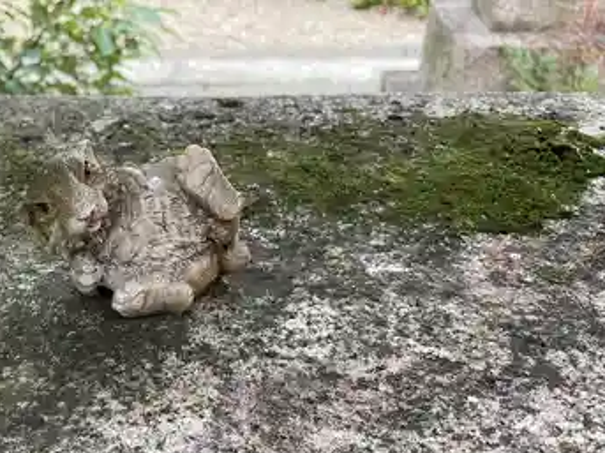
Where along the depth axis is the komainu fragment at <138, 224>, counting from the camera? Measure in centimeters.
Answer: 46.2 cm
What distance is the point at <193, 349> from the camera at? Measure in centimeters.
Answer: 45.7 cm
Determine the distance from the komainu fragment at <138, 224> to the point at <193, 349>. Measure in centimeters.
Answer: 4.3 cm
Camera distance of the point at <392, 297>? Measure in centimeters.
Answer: 47.9 cm
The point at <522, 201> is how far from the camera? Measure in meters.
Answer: 0.524 m
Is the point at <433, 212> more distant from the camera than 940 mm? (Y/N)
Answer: N
